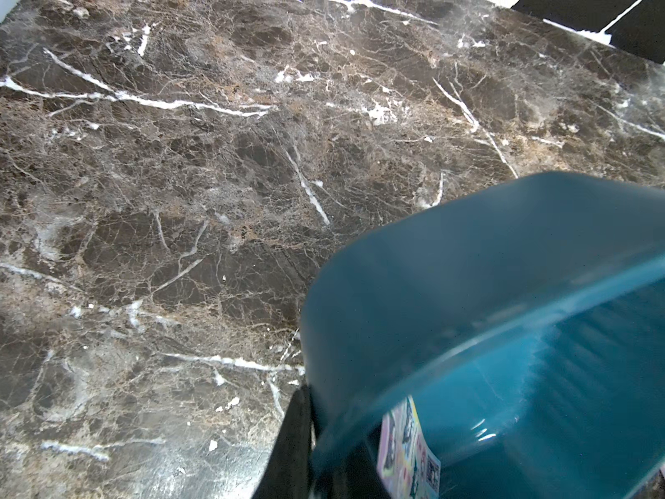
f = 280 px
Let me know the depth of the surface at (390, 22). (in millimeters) Roughly 359 mm
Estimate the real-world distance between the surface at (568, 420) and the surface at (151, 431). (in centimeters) Roughly 27.9 cm
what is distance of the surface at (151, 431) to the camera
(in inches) Roughly 7.9 in
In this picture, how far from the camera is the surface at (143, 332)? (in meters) Roughly 0.215 m
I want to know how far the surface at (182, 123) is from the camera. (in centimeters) Roughly 26.5 cm
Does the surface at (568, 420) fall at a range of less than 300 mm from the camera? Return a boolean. True
